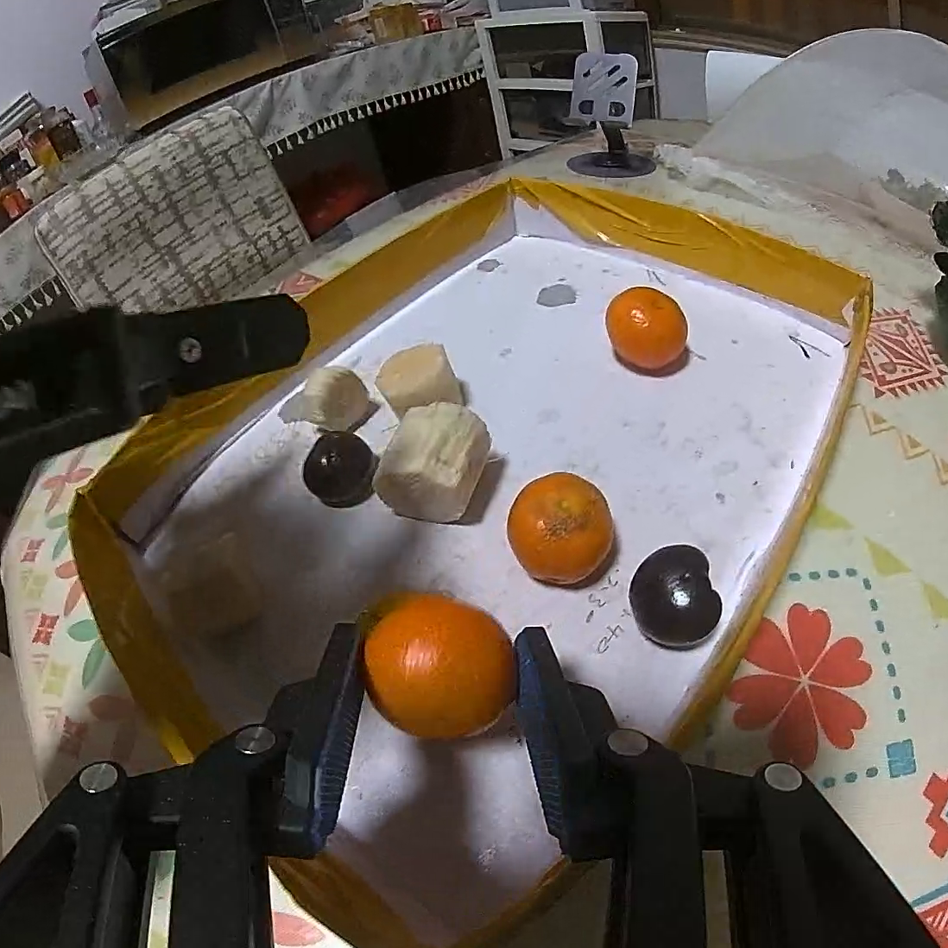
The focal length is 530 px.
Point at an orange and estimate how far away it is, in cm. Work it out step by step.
Pixel: (560, 527)
Edge pixels: (545, 475), (575, 582)
Size in pixels = √((575 - 545)² + (582 - 475)²) = 111 px
Real size ≈ 3.4 cm
Distance from the camera = focal length × real size / size in pixels = 530 × 3.4 / 111 = 16.2 cm
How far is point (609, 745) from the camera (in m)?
0.08
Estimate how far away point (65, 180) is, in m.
0.75
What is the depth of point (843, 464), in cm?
17.1
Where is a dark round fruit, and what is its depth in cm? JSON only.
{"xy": [675, 606], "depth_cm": 13.5}
